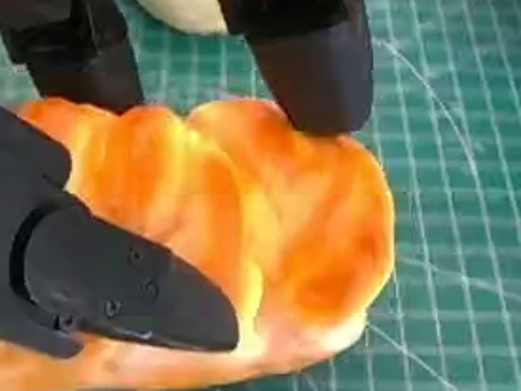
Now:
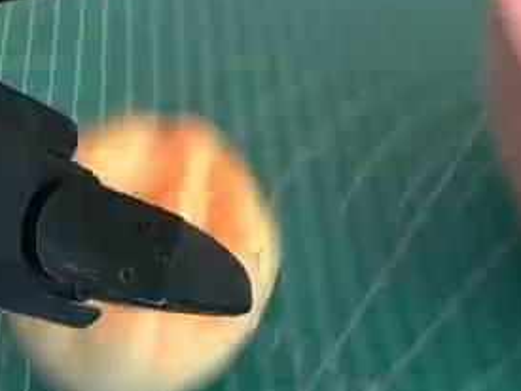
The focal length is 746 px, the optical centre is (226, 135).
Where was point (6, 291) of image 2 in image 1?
on the gripper
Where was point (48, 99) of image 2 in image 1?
out of view
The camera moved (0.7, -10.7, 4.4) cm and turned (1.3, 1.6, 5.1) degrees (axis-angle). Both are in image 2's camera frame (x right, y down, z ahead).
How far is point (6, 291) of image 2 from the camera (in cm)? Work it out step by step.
In image 1: it moves with the camera, so can't triangulate
Depth by eye: about 9.2 cm
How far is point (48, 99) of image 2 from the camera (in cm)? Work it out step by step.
In image 1: out of view, so can't triangulate
Depth by eye: about 28.0 cm
